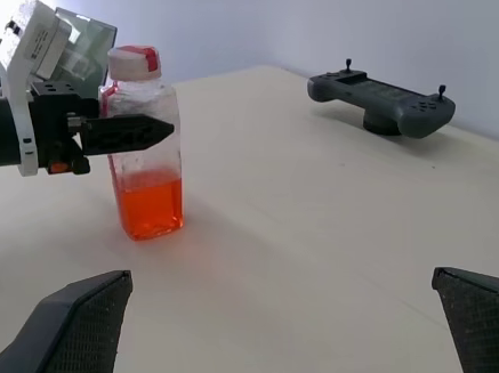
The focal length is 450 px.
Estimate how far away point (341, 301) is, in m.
0.355
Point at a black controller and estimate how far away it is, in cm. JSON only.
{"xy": [395, 111], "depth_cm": 57.1}
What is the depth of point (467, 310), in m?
0.090
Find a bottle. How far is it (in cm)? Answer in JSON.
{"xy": [146, 176], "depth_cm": 37.6}
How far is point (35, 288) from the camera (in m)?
0.359
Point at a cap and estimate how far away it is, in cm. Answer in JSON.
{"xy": [134, 64], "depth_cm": 33.7}
